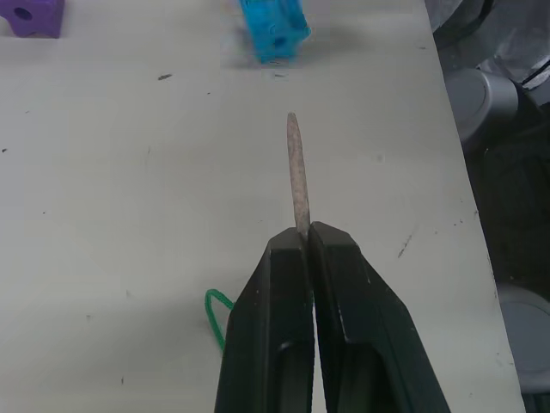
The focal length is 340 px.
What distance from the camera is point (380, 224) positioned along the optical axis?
0.541 feet

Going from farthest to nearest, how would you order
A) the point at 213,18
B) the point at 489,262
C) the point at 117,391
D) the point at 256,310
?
1. the point at 213,18
2. the point at 489,262
3. the point at 117,391
4. the point at 256,310

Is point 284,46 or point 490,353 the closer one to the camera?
point 490,353

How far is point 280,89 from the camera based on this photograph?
0.187 meters

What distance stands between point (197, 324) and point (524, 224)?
32.0 cm

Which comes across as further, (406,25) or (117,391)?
(406,25)

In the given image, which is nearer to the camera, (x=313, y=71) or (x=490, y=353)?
(x=490, y=353)

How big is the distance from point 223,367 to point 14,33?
218 mm

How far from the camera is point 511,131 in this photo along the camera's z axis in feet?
1.139

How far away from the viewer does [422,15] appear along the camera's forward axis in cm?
22.1

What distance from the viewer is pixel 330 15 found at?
0.212 m

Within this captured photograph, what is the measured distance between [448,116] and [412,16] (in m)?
0.078

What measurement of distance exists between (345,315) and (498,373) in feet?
0.422

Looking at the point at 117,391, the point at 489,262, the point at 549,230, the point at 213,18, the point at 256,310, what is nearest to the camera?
the point at 256,310

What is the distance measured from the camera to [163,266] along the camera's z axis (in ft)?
0.479

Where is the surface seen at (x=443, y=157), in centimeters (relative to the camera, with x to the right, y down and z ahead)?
(9.2, -2.7, 18.3)

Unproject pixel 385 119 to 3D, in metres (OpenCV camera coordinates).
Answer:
(0.061, -0.048, 0.188)

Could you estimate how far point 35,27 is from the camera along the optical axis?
177mm

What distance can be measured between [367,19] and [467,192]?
126 mm

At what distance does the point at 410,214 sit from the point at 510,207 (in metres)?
0.225

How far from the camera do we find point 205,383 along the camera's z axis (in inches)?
5.20

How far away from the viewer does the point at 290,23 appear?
0.175 meters

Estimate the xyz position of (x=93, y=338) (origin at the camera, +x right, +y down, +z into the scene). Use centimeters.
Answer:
(-7.3, 5.3, 13.3)
